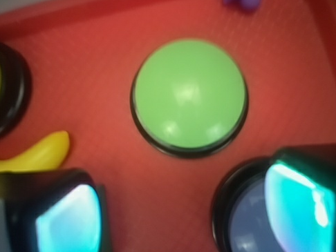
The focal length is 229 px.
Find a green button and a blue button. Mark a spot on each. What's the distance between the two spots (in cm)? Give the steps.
Green button: at (189, 95), depth ≈ 14.2 cm
Blue button: at (251, 228), depth ≈ 13.4 cm
Offset across the image ≈ 8.9 cm
Depth offset = 14.2 - 13.4 = 0.8 cm
Straight-line distance = √(offset across the image² + depth offset²) = √(8.9² + 0.8²) = 8.9 cm
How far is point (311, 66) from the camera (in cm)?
18.2
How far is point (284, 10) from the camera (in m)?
0.190
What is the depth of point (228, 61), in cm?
14.8
